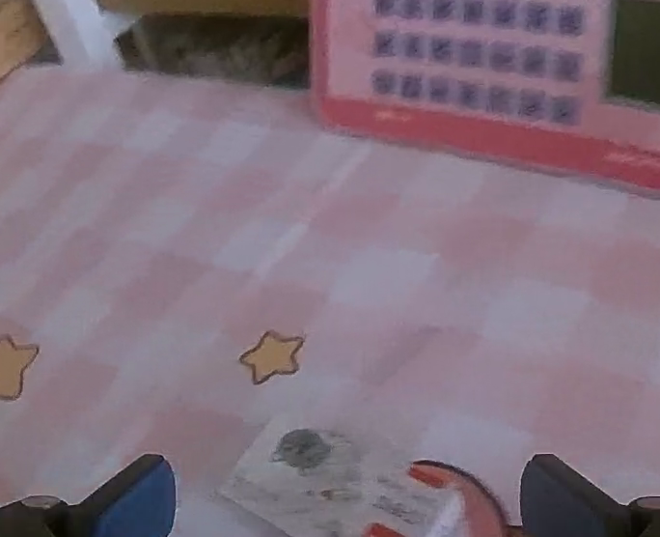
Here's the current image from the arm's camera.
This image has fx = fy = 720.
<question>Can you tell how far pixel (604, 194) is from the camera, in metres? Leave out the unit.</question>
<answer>0.240</answer>
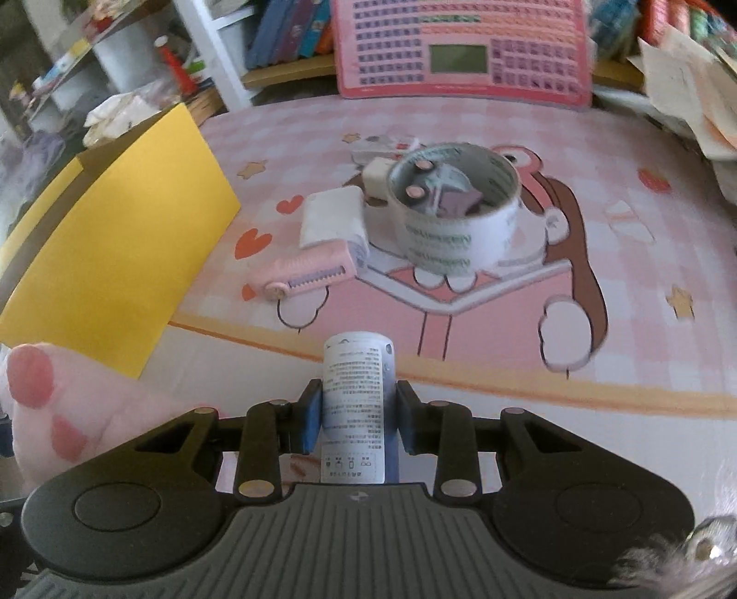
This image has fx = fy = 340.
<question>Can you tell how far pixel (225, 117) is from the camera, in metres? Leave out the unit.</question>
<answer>0.493</answer>
